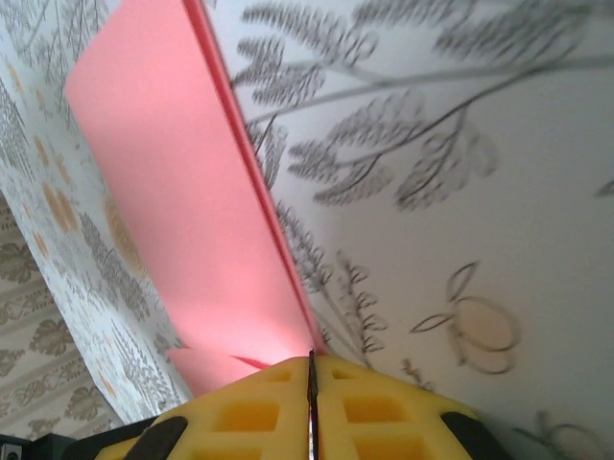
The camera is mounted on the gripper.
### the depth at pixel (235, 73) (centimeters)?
Maybe 7.5 centimeters.

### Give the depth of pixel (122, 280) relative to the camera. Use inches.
Its depth is about 8.2 inches.

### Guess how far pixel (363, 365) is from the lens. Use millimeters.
That's 81 millimeters.

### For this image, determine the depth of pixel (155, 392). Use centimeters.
I'd say 26.2 centimeters.

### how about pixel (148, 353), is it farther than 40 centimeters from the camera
no

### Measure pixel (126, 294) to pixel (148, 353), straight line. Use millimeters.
~43 millimeters

